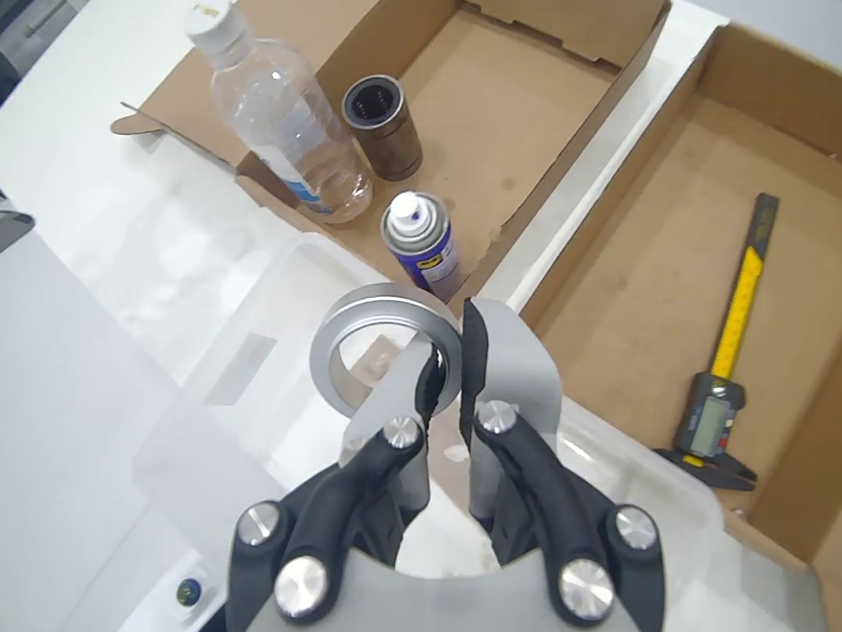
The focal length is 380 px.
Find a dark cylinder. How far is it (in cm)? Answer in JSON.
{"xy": [386, 125], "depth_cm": 28.6}
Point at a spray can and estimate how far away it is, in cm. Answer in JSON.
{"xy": [419, 248], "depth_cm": 23.2}
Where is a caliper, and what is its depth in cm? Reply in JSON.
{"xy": [735, 330], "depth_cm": 27.3}
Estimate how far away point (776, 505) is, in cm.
23.4
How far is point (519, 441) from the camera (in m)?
0.082
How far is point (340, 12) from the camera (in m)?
0.335
